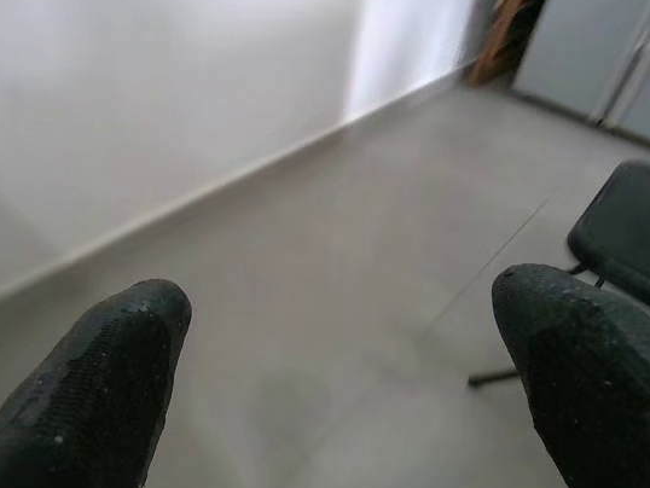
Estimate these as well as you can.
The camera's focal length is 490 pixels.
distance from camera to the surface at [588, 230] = 80.7 centimeters
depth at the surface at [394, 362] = 97.8 centimeters
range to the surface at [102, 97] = 83.8 centimeters
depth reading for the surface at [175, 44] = 88.9 centimeters
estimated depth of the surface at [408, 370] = 97.1 centimeters
